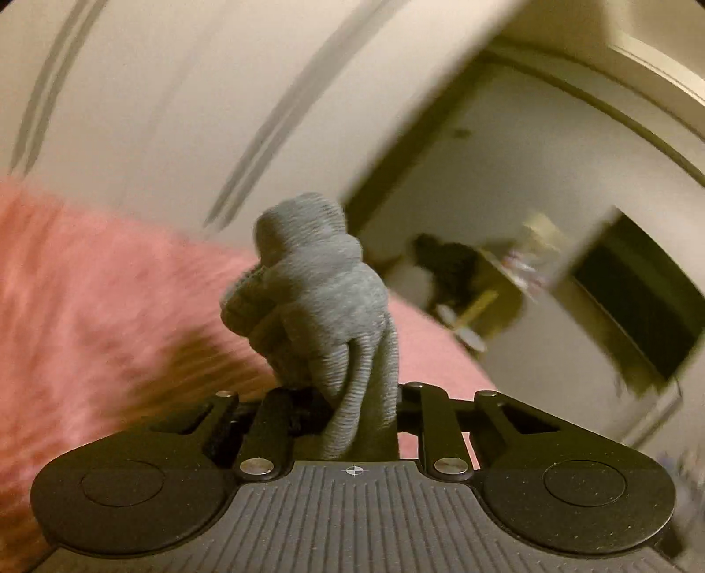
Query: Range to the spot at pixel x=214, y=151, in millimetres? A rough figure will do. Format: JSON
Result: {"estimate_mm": 1021}
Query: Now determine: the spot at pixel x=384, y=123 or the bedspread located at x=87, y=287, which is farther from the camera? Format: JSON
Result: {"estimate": "spot at pixel x=384, y=123"}
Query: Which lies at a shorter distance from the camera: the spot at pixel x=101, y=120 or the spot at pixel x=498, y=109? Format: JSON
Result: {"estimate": "spot at pixel x=101, y=120"}
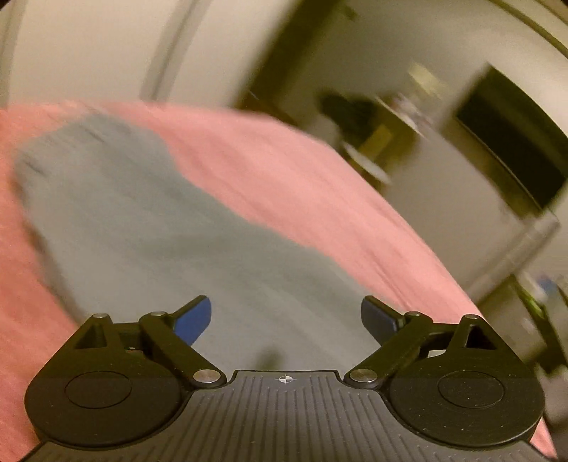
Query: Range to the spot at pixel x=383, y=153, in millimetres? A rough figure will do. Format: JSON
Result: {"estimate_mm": 2094}
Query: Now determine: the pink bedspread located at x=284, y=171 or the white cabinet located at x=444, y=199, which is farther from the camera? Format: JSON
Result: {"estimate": "white cabinet"}
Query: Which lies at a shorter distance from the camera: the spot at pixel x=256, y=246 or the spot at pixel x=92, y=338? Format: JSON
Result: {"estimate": "spot at pixel x=92, y=338"}
